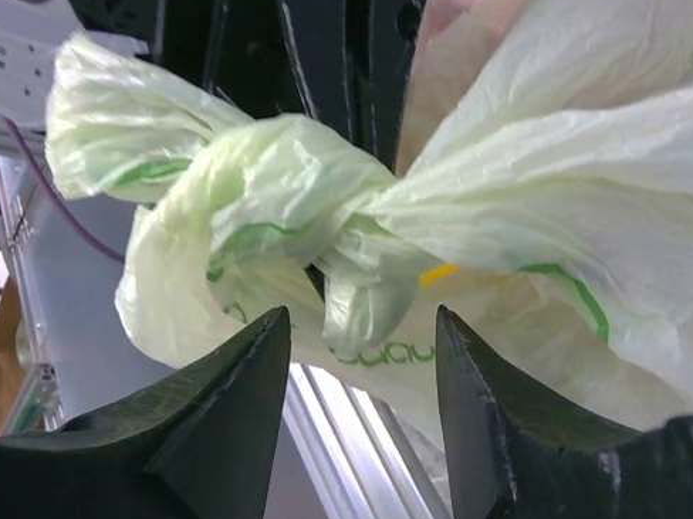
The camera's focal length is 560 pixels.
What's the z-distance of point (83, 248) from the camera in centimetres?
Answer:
81.0 cm
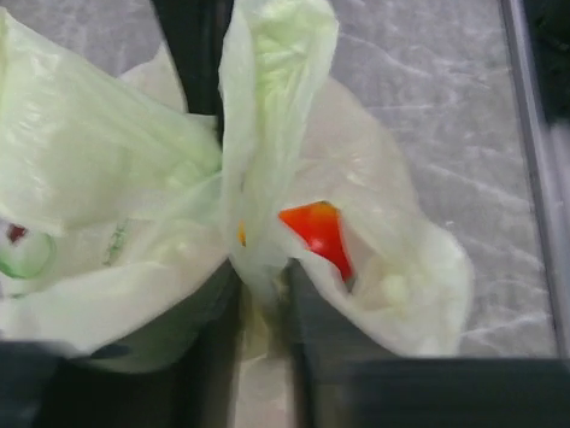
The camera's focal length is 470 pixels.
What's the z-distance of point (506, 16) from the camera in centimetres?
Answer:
47.0 cm
